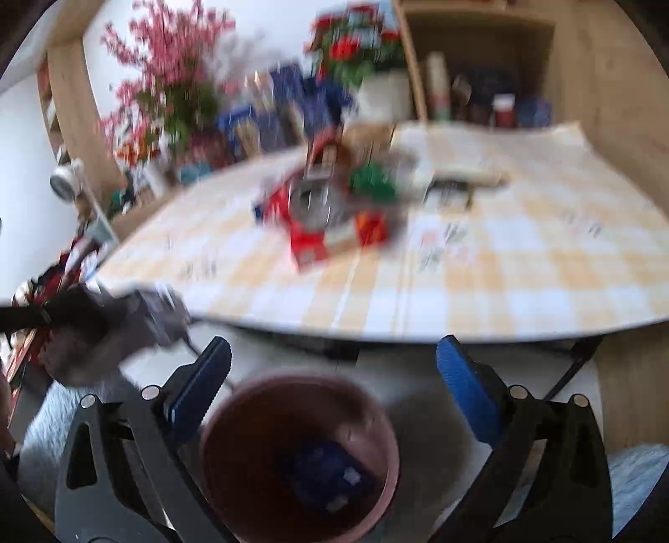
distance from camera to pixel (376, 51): 455mm
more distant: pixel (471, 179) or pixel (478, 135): pixel (478, 135)
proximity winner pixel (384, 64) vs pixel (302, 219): pixel (302, 219)
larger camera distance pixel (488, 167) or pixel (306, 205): pixel (488, 167)
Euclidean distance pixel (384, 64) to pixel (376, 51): 41mm
